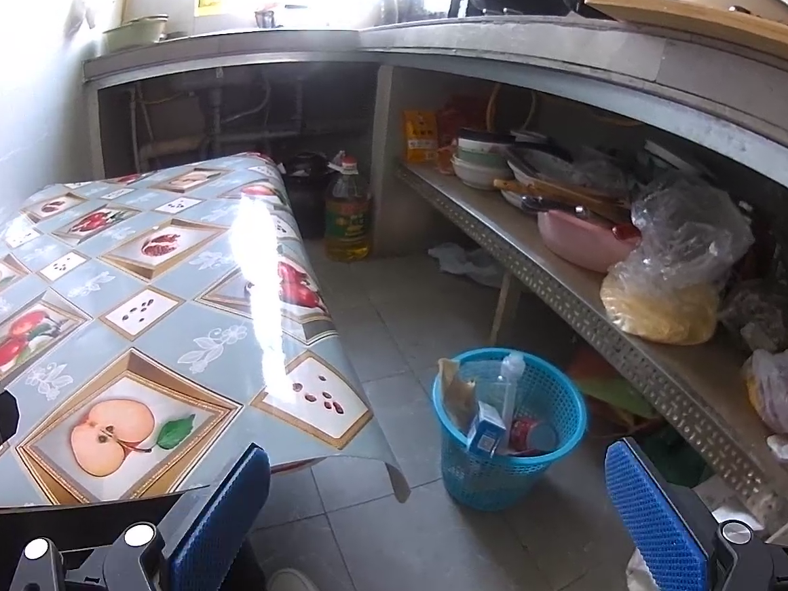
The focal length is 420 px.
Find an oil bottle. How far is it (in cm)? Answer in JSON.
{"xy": [348, 212], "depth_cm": 128.7}
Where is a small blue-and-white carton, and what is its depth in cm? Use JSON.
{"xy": [486, 429], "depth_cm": 58.3}
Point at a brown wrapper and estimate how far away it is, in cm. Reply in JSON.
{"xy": [453, 388], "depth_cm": 68.6}
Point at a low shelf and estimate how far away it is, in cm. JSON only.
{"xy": [645, 361], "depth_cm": 54.5}
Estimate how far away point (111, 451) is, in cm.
19.4
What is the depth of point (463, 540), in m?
0.66
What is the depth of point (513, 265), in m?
0.79
